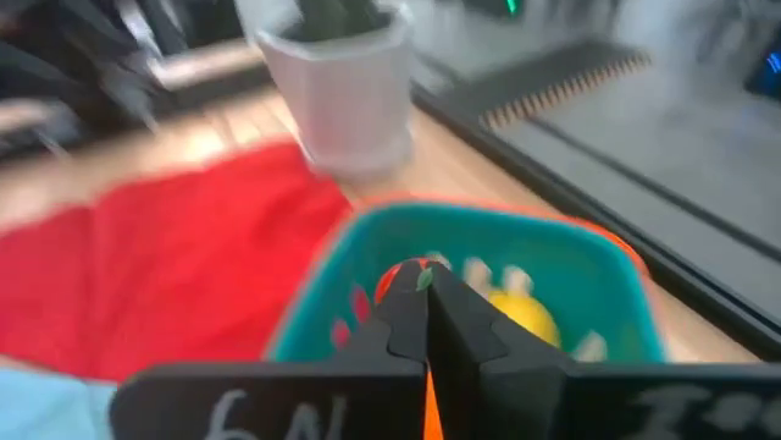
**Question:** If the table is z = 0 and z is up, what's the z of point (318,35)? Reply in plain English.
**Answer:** Measured up from the table, point (318,35) is at 13.8 cm.

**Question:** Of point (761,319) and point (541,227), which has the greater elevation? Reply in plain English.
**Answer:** The one that's higher is point (541,227).

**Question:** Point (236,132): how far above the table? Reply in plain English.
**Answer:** Measured up from the table, point (236,132) is at 0.0 cm.

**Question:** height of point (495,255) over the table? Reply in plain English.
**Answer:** Measured up from the table, point (495,255) is at 5.7 cm.

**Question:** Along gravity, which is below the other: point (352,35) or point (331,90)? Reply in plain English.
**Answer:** Of point (352,35) and point (331,90), point (331,90) is lower.

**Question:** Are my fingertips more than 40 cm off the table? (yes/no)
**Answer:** no

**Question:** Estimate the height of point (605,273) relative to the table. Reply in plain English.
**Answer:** Measured up from the table, point (605,273) is at 8.5 cm.

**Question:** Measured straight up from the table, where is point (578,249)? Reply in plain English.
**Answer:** Measured up from the table, point (578,249) is at 8.2 cm.

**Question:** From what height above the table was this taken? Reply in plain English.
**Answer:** The lens's height over the table is 26.1 cm.

